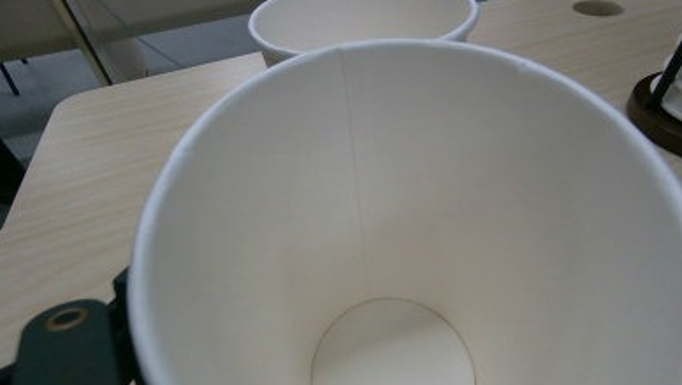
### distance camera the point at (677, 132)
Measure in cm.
~22.2 centimeters

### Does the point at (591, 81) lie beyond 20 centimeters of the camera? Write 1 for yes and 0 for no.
1

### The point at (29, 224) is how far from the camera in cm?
~23.8 centimeters

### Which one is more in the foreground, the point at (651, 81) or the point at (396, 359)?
the point at (396, 359)

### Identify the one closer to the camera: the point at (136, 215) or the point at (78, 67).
the point at (136, 215)

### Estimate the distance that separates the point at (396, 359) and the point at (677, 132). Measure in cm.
~21.8 centimeters

